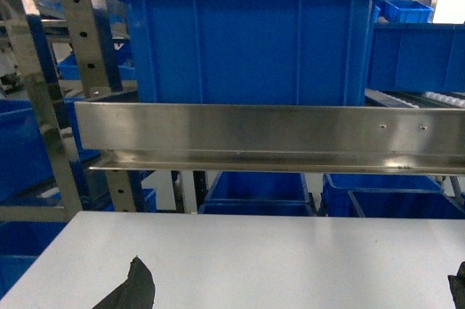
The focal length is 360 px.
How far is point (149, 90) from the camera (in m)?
0.525
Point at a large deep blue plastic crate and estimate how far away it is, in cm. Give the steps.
Location: (244, 43)
Endpoints: (132, 41), (370, 44)
Size in the image = √((370 − 132)² + (44 − 41)²) = 238 px
Physical size ≈ 33.0 cm
Distance = focal length × physical size / size in the image = 360 × 33.0 / 238 = 49.9 cm
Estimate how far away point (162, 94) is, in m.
0.527
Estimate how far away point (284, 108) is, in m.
0.510
